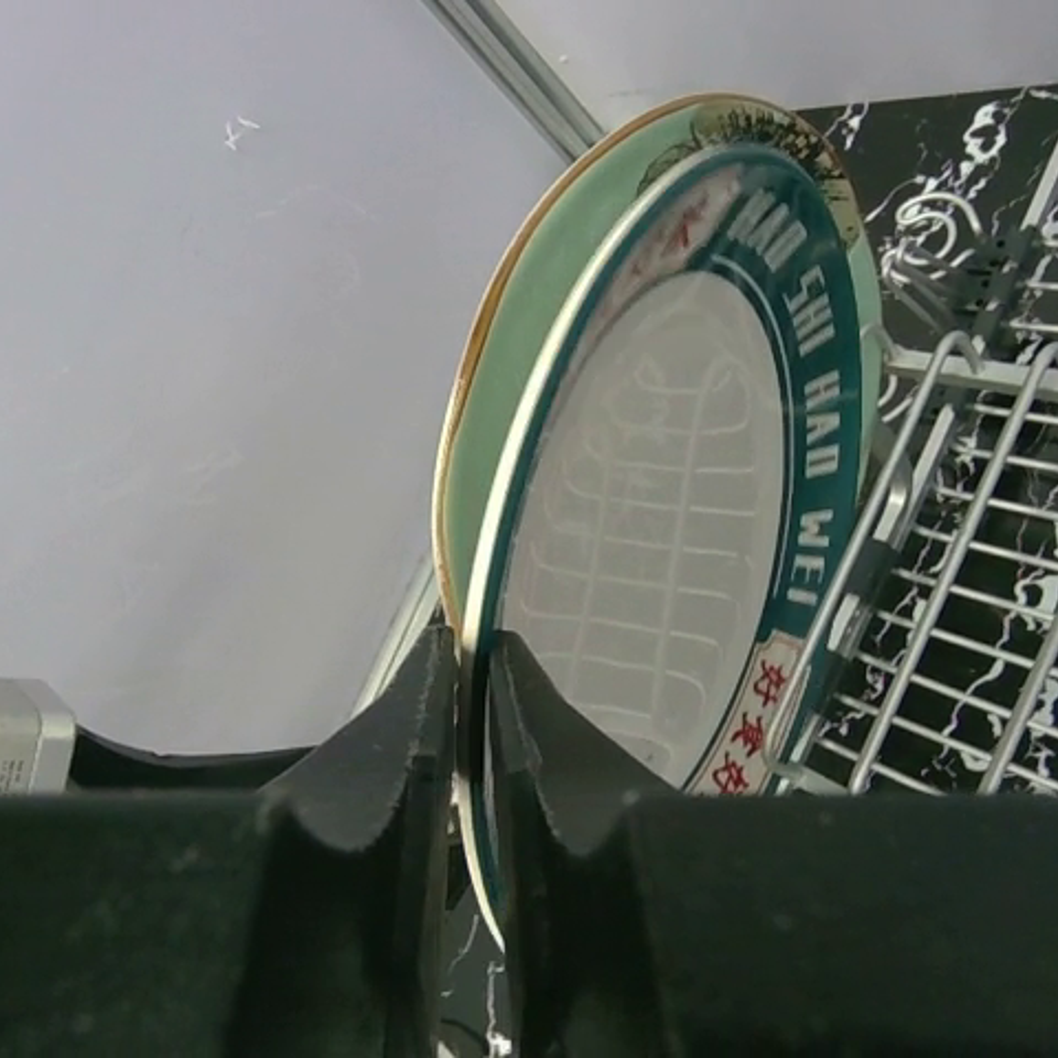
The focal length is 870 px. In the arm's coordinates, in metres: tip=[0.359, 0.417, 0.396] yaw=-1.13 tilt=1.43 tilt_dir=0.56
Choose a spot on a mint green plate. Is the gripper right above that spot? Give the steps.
Mint green plate: at (567, 225)
Going straight down, the gripper lands at: (994, 882)
Gap right in the picture: about 0.037 m (as if seen from straight overhead; perspective puts the point's pixel left of the landing spot)
Gap up in the picture: about 0.063 m
Picture right, in the arm's axes = (cos(yaw), sin(yaw)) = (cos(-1.13), sin(-1.13)) = (0.427, -0.904)
Picture up, in the arm's axes = (-sin(yaw), cos(yaw)) = (0.904, 0.427)
Move = gap right * picture right + gap up * picture up = 0.037 * (0.427, -0.904) + 0.063 * (0.904, 0.427) = (0.073, -0.007) m
Target = tip + move = (0.359, 0.417) + (0.073, -0.007) = (0.432, 0.410) m
Distance to move = sqrt(0.073^2 + (-0.007)^2) = 0.073 m
Lined up (within 0.02 m)? 0.073 >= 0.02, so no
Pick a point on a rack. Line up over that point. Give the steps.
Rack: at (997, 616)
Going straight down, the gripper lands at: (994, 882)
Gap right in the picture: about 0.037 m
Gap up in the picture: about 0.124 m
Picture right, in the arm's axes = (cos(yaw), sin(yaw)) = (cos(-1.13), sin(-1.13)) = (0.427, -0.904)
Picture up, in the arm's axes = (-sin(yaw), cos(yaw)) = (0.904, 0.427)
Move = gap right * picture right + gap up * picture up = 0.037 * (0.427, -0.904) + 0.124 * (0.904, 0.427) = (0.128, 0.019) m
Target = tip + move = (0.359, 0.417) + (0.128, 0.019) = (0.487, 0.436) m
Distance to move = sqrt(0.128^2 + 0.019^2) = 0.129 m
Lined up before the move (within 0.02 m)? 0.129 >= 0.02, so no
